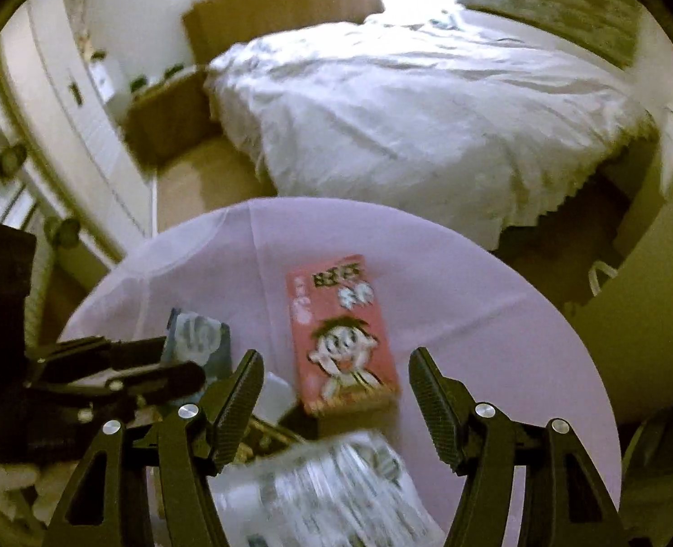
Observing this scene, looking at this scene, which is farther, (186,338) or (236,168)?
(236,168)

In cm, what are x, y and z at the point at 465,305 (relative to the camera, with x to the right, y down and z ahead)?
(8.7, 2.1, 17.4)

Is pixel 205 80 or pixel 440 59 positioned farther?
pixel 205 80

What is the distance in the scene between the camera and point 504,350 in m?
0.153

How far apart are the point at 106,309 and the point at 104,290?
0.094 feet

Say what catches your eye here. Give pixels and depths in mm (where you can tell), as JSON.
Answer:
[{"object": "red drink carton", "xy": [340, 335], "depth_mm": 141}, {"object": "crinkled clear printed wrapper", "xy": [331, 493]}, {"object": "white duvet", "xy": [422, 122], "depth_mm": 417}, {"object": "lilac cloth", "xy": [489, 348], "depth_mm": 156}, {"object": "cardboard box", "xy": [168, 113], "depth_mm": 1342}]

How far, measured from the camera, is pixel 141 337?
0.191 m

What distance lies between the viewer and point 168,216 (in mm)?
1202

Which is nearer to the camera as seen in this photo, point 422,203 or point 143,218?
point 422,203

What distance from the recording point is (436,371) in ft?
0.303

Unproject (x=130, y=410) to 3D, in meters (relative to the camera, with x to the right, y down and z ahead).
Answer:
(-0.092, 0.059, 0.087)

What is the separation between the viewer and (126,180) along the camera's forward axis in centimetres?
101.0

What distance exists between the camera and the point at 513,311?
166mm

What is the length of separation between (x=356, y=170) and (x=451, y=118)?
0.239m

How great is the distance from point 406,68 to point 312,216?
964 millimetres

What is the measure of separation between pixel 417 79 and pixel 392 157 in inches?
16.40

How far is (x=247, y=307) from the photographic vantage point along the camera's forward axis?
19.6cm

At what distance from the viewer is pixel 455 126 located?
409 mm
